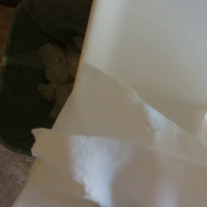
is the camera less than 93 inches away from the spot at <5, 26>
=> Yes
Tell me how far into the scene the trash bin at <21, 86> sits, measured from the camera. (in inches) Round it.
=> 28 inches
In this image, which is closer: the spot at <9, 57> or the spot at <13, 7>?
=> The spot at <9, 57>
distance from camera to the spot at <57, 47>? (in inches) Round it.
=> 31 inches
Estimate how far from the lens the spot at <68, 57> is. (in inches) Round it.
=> 31 inches
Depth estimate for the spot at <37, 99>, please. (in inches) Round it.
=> 32 inches
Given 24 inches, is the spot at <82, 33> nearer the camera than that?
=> No
